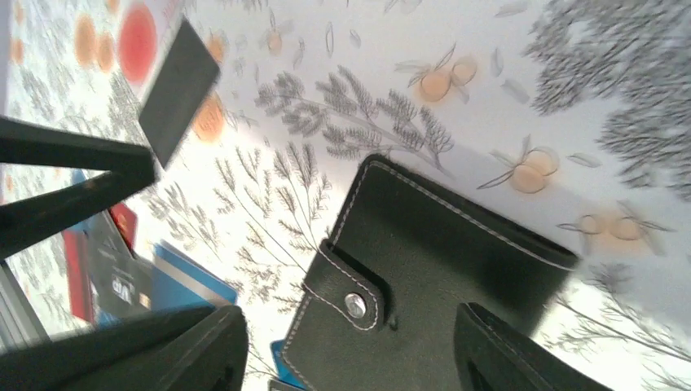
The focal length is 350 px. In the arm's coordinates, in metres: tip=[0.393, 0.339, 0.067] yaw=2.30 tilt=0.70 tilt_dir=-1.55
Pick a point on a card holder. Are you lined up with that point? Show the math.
Card holder: pixel (420, 252)
Spot straight below the gripper: (407, 293)
Gap right in the picture: about 0.005 m
Gap up in the picture: about 0.014 m
Picture right, in the arm's axes = (cos(yaw), sin(yaw)) = (cos(2.30), sin(2.30)) = (-0.666, 0.746)
Picture up, in the arm's axes = (-sin(yaw), cos(yaw)) = (-0.746, -0.666)
Move = gap right * picture right + gap up * picture up = 0.005 * (-0.666, 0.746) + 0.014 * (-0.746, -0.666) = (-0.014, -0.006) m
Target = tip + move = (0.393, 0.339) + (-0.014, -0.006) = (0.379, 0.333) m
Distance to move = sqrt((-0.014)^2 + (-0.006)^2) = 0.015 m
Lined up (within 0.02 m)? 0.015 < 0.02, so yes
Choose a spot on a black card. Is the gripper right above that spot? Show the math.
Black card: pixel (191, 71)
Spot straight below the gripper: (407, 293)
Gap right in the picture: about -0.147 m
Gap up in the picture: about 0.112 m
Picture right, in the arm's axes = (cos(yaw), sin(yaw)) = (cos(2.30), sin(2.30)) = (-0.666, 0.746)
Picture up, in the arm's axes = (-sin(yaw), cos(yaw)) = (-0.746, -0.666)
Move = gap right * picture right + gap up * picture up = -0.147 * (-0.666, 0.746) + 0.112 * (-0.746, -0.666) = (0.014, -0.184) m
Target = tip + move = (0.393, 0.339) + (0.014, -0.184) = (0.407, 0.155) m
Distance to move = sqrt(0.014^2 + (-0.184)^2) = 0.185 m
Lined up (within 0.02 m)? 0.185 >= 0.02, so no
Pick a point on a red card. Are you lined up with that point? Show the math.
Red card: pixel (123, 216)
Spot straight below the gripper: (407, 293)
Gap right in the picture: about -0.249 m
Gap up in the picture: about 0.020 m
Picture right, in the arm's axes = (cos(yaw), sin(yaw)) = (cos(2.30), sin(2.30)) = (-0.666, 0.746)
Picture up, in the arm's axes = (-sin(yaw), cos(yaw)) = (-0.746, -0.666)
Move = gap right * picture right + gap up * picture up = -0.249 * (-0.666, 0.746) + 0.020 * (-0.746, -0.666) = (0.151, -0.199) m
Target = tip + move = (0.393, 0.339) + (0.151, -0.199) = (0.544, 0.140) m
Distance to move = sqrt(0.151^2 + (-0.199)^2) = 0.250 m
Lined up (within 0.02 m)? 0.250 >= 0.02, so no
